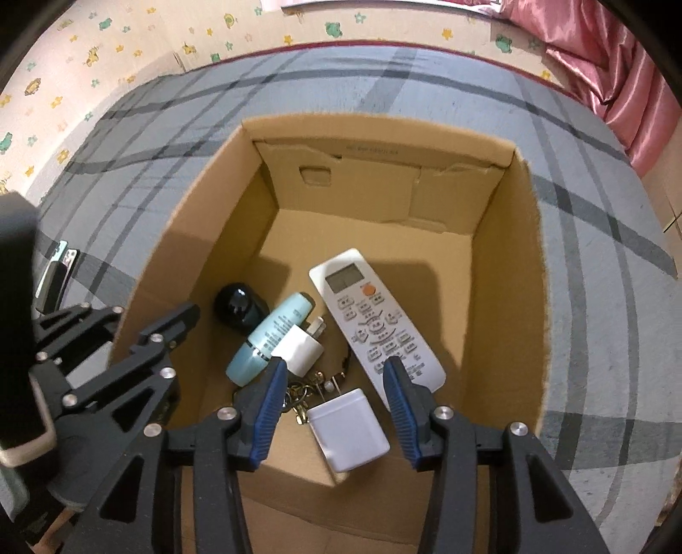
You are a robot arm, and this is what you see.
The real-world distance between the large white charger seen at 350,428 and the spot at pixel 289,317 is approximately 9.3 centimetres.
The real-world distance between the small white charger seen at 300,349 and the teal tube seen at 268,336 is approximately 2.8 centimetres.
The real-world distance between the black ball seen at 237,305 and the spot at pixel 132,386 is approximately 11.0 centimetres.
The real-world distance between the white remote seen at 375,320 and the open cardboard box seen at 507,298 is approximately 9.4 centimetres.
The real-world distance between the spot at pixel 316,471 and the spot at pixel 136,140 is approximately 87.5 centimetres.
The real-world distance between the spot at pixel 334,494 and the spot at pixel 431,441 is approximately 14.9 centimetres.
